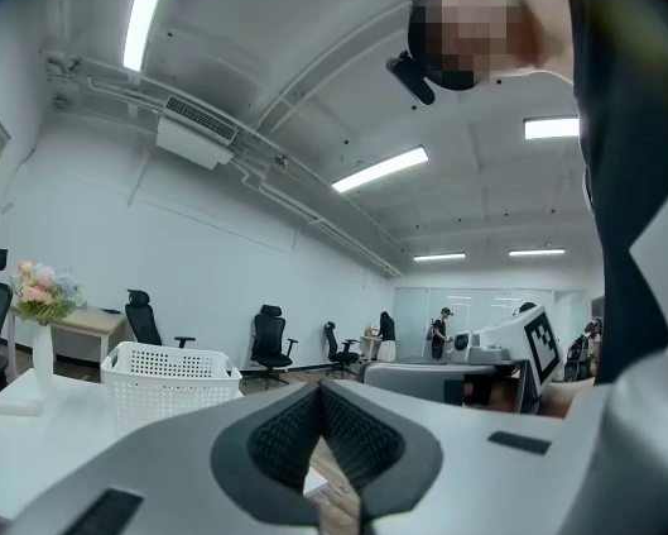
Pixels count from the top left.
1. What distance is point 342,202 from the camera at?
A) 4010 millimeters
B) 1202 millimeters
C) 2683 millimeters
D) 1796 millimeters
A
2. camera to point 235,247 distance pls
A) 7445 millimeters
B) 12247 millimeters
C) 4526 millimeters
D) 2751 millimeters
D
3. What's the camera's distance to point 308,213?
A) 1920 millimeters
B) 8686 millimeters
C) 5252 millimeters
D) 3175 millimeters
D
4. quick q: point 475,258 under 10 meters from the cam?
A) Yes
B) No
A
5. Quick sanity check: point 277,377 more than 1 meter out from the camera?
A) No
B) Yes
B
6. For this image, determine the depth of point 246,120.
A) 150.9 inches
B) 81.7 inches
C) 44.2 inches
B
